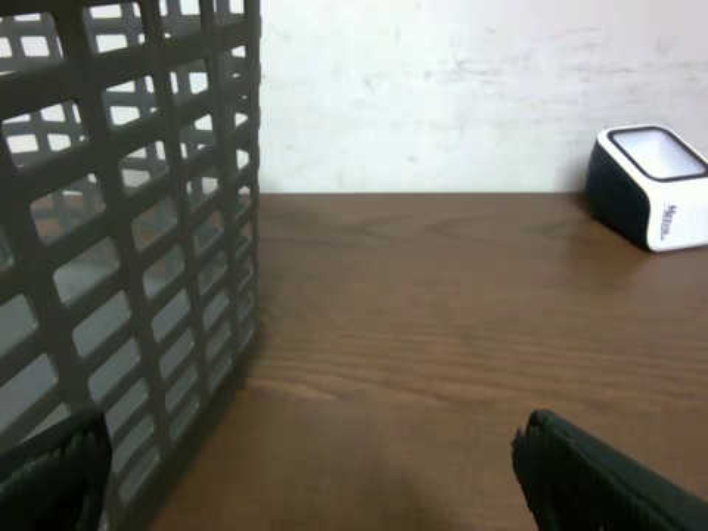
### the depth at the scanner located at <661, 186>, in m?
Close to 0.456 meters.

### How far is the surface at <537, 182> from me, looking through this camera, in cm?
Approximately 61.4 centimeters.

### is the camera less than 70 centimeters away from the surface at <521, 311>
Yes

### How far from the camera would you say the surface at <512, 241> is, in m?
I'd say 0.505 meters.

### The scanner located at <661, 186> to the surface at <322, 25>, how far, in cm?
I'd say 37.0 centimeters.

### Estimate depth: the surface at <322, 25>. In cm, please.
Somewhere near 52.0 centimeters.

